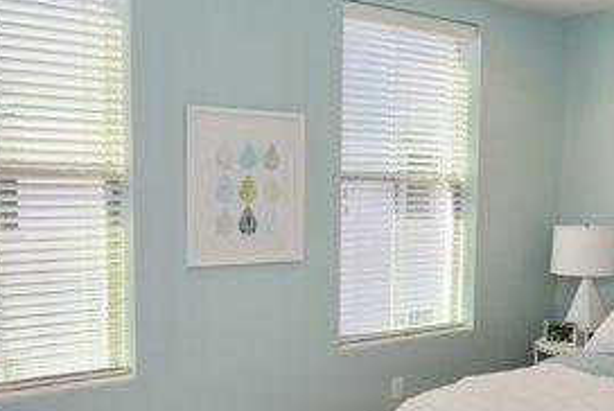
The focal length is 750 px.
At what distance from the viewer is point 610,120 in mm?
4274

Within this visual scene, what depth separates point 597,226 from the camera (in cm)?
405

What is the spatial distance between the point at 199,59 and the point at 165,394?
4.66ft

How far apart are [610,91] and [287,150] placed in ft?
6.71

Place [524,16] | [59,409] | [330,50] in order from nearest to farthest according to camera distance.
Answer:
[59,409] < [330,50] < [524,16]

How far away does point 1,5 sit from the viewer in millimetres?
2923

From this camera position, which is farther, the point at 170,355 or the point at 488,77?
the point at 488,77

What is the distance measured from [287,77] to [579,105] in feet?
6.45

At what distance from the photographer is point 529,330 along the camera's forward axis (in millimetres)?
4450

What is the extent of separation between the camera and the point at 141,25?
312 centimetres

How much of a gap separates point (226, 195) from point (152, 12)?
31.4 inches

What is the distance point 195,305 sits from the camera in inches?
129

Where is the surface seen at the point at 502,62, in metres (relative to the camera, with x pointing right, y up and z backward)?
(1.11, 0.81, -4.24)

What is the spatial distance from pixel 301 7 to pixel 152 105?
87 centimetres

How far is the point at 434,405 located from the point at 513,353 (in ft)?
6.16

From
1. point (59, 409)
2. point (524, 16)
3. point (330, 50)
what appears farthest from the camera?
point (524, 16)

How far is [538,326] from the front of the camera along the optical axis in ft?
14.8

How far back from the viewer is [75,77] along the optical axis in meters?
3.06

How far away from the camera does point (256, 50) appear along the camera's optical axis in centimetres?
341

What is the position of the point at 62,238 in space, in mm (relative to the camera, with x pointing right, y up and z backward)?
(-954, -136, -3043)

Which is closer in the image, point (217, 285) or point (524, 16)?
point (217, 285)

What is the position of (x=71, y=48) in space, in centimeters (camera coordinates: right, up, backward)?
(-91, 60, -307)
